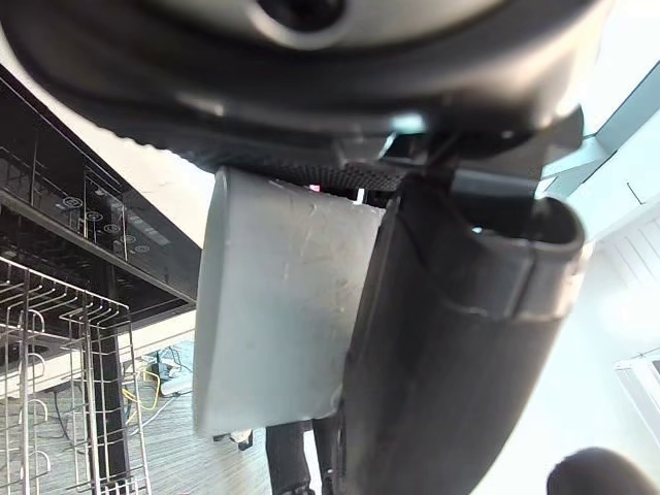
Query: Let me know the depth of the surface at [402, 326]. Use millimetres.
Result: Its depth is about 67 millimetres.
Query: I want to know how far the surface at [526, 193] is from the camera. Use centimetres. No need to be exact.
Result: That's 6 centimetres.
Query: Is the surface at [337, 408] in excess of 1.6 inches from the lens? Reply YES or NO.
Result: YES
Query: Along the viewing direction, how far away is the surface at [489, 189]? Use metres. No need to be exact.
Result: I'd estimate 0.06 metres.
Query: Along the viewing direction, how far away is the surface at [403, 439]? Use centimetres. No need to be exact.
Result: Close to 7 centimetres.
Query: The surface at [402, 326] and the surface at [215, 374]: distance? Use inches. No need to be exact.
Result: approx 2 inches
